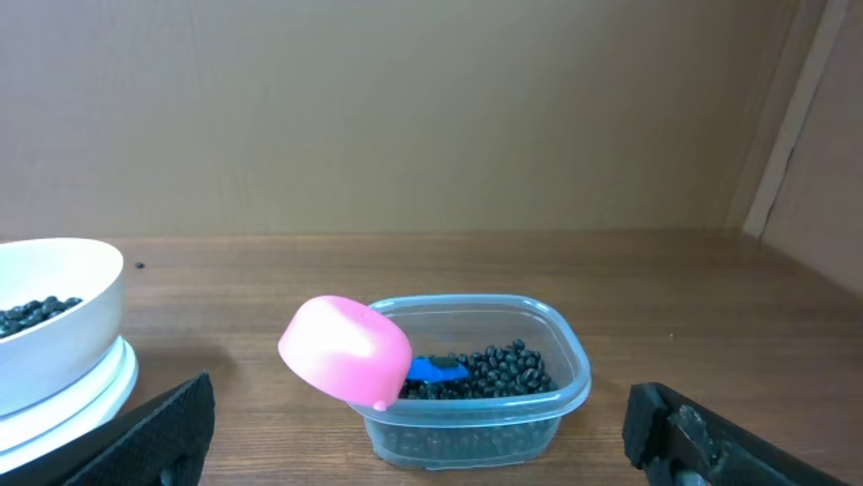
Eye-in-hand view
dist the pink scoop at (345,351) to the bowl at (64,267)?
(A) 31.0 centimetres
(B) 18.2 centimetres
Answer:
A
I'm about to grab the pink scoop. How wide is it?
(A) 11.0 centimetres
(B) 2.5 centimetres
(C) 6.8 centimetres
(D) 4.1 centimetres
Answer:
C
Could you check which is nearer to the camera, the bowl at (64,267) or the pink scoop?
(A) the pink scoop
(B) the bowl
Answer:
A
